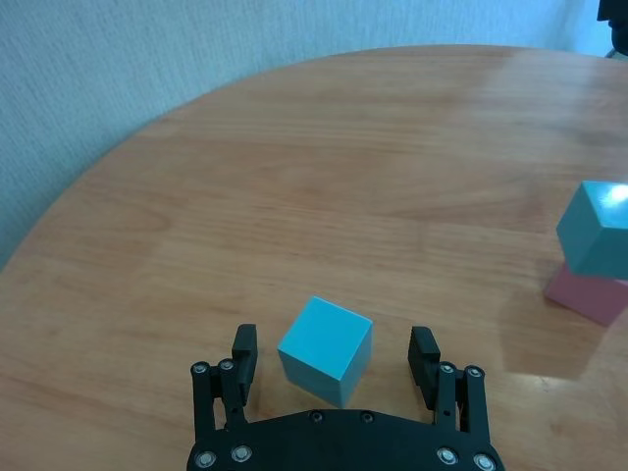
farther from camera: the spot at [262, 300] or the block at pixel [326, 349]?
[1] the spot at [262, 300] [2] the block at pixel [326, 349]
1
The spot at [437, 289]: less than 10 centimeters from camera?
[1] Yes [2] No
2
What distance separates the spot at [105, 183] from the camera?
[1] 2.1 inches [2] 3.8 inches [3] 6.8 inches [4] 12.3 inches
4
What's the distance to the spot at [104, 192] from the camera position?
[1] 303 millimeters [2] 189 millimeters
1
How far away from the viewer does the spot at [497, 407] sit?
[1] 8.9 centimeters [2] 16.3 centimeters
2
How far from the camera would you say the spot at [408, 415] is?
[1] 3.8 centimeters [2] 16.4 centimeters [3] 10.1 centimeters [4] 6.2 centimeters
2
